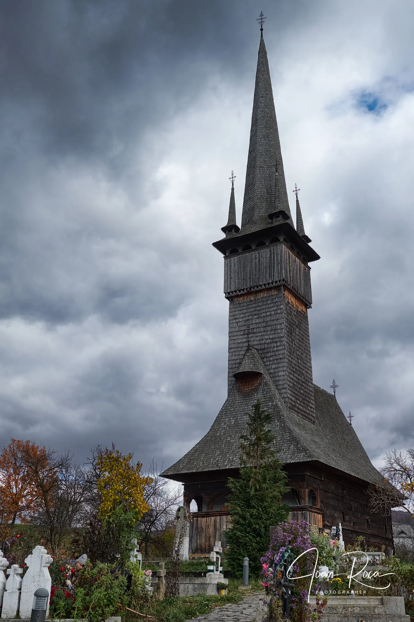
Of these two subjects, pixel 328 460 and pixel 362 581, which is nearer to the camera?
pixel 362 581

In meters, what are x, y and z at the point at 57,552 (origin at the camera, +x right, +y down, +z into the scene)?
(-5.29, 8.56, 20.30)

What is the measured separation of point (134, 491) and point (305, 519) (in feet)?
21.7

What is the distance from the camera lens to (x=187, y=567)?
19.3 meters

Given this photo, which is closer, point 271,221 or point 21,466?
point 271,221

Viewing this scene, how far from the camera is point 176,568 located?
13.3 metres

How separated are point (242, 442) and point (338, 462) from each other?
4795mm

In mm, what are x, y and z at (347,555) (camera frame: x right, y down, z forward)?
(3172, 5505, 12883)

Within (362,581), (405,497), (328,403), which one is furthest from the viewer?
(328,403)

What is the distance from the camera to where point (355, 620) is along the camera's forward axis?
27.0 feet

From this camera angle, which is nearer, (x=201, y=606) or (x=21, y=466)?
(x=201, y=606)

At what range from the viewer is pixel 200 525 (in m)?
23.9

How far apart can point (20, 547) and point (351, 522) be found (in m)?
15.9

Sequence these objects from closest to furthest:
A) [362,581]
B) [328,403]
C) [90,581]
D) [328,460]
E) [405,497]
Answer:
[90,581]
[362,581]
[328,460]
[405,497]
[328,403]

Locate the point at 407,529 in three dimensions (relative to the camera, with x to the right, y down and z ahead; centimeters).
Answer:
(2614, 2849, 7475)

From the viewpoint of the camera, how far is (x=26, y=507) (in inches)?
1502

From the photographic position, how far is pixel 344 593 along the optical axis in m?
9.91

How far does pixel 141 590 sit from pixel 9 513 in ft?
102

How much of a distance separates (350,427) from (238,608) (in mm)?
25282

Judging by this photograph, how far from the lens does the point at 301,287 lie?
3058cm

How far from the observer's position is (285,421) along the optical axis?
78.9 ft

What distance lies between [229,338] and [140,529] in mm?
10091

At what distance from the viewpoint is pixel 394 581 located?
33.7ft
